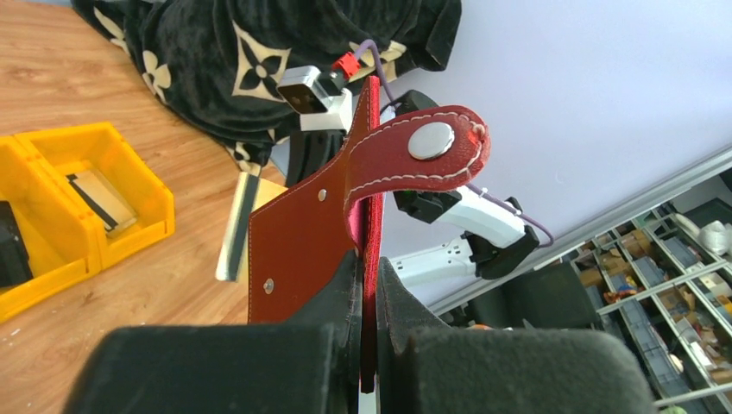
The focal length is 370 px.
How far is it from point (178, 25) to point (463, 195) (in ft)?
2.008

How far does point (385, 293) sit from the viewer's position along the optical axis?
99 mm

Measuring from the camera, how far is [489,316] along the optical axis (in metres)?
2.405

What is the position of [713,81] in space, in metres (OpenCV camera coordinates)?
(0.612, -0.232, 0.661)

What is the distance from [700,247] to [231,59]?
5743mm

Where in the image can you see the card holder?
(298, 250)

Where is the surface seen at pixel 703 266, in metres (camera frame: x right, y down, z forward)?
(3.798, 0.644, 4.229)

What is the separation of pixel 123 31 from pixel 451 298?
0.954m

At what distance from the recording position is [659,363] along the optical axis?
3749mm

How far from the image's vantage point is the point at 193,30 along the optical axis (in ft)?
2.189

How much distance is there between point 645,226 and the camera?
5669mm

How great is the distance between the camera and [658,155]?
72.8 cm

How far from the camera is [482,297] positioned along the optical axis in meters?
2.498

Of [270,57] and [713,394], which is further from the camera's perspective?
[713,394]

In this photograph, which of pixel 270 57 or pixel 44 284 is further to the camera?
pixel 270 57

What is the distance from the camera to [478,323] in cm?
232.6

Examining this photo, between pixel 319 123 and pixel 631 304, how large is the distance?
17.591 feet

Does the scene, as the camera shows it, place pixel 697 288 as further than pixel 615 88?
Yes
